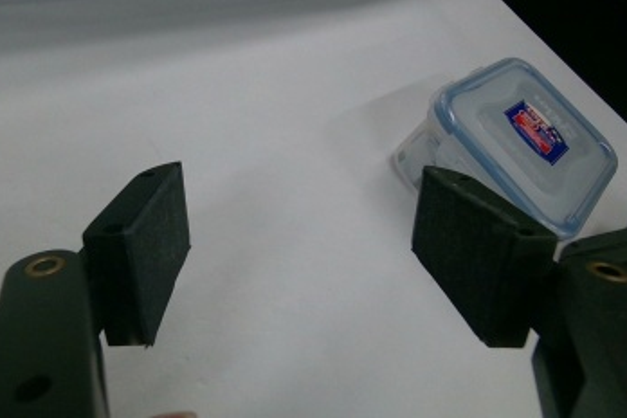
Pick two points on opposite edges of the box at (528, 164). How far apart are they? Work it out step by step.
Physical size: about 9.9 cm
Opposite edges: (433, 99), (592, 208)
Apparent size = sqrt((592 - 433)^2 + (208 - 99)^2) = 193 px
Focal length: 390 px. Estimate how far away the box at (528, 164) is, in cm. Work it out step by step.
Distance from the camera = focal length * physical size / apparent size = 390 * 9.9 / 193 = 20.0 cm
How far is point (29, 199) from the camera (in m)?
0.144
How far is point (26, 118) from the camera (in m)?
0.159
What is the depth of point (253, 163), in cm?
19.3
